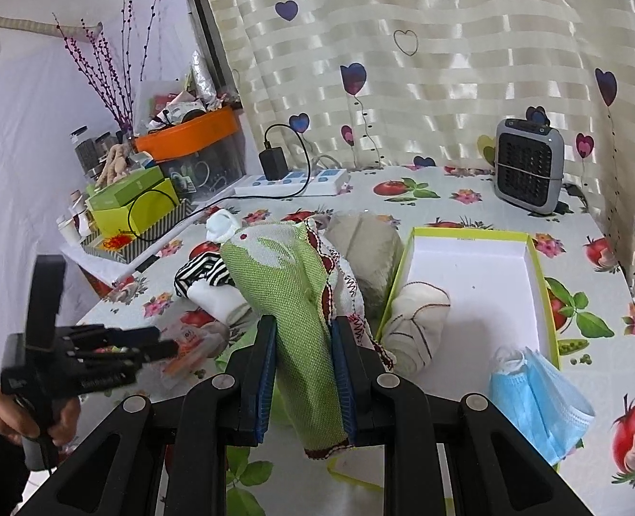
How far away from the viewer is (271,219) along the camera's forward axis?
51.7cm

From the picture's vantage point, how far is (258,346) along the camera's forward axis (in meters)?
0.095

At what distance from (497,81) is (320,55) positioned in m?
0.348

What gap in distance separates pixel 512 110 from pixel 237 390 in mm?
580

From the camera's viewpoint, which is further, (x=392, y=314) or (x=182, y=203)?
(x=182, y=203)

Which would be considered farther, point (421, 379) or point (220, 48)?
point (220, 48)

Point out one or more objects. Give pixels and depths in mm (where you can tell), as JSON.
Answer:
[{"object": "rolled beige sock", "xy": [417, 327], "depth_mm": 202}, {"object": "blue face mask", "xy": [538, 399]}, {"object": "small heater", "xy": [528, 164], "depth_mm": 326}, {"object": "power strip", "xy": [288, 181], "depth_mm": 589}]

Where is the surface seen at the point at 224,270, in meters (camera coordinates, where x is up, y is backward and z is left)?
(-0.016, -0.353, 0.116)

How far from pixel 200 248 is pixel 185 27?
664 mm

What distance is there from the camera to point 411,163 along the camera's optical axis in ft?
1.899

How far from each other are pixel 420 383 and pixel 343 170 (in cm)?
45.4

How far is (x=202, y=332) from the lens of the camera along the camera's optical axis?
0.319 meters

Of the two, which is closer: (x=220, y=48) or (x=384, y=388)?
(x=384, y=388)

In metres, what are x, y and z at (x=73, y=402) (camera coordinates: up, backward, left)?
(-0.128, -0.164, 0.207)

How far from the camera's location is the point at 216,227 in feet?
1.520

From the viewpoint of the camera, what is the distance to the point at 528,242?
10.74 inches

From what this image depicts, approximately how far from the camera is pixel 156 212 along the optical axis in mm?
608

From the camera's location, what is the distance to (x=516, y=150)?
13.20 inches
